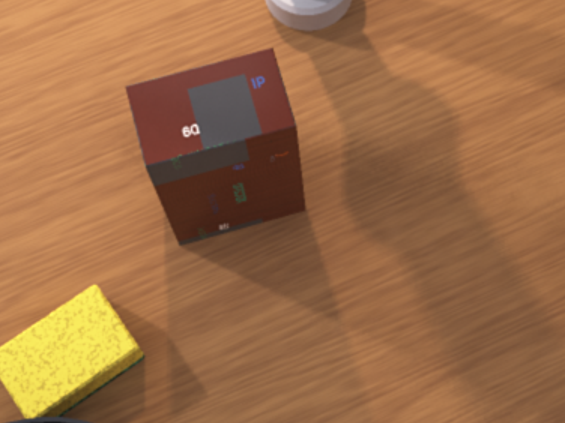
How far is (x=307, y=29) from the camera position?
101.6 cm

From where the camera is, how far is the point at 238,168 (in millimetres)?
852

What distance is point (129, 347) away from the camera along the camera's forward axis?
908mm

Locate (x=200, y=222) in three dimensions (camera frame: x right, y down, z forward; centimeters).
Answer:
(-6.1, 0.8, 93.1)

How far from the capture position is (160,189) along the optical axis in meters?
0.85

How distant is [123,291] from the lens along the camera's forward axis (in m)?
0.96

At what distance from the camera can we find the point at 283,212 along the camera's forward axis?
0.96 meters

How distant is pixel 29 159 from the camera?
3.273 ft

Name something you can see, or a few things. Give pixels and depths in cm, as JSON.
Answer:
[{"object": "box", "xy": [220, 146], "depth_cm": 80.8}, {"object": "sponge", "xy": [66, 356], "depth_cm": 90.8}]

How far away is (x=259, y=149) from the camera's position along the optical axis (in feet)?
2.72
